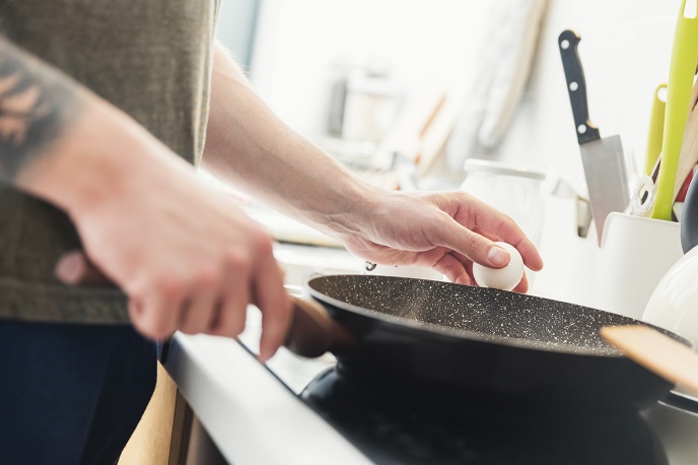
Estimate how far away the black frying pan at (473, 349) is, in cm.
43.1
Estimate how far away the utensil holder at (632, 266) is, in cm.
74.1
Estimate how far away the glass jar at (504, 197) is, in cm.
98.4
